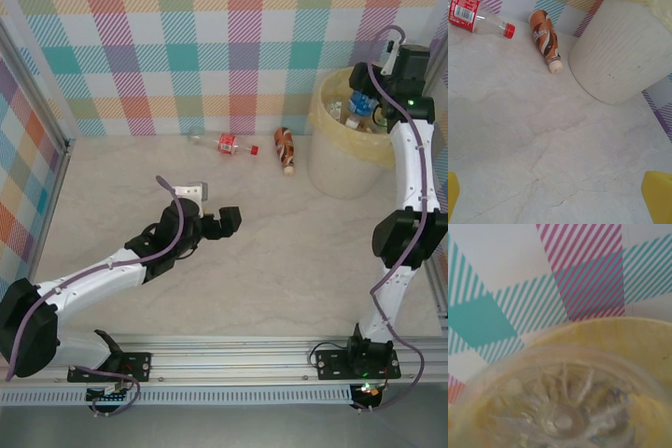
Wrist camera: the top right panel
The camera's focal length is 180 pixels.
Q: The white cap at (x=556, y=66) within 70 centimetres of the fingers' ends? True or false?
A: True.
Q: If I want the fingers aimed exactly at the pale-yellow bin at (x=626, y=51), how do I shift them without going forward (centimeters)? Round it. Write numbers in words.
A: Sixteen centimetres right, two centimetres up.
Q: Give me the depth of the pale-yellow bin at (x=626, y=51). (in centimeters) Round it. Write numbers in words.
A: Thirty-seven centimetres.
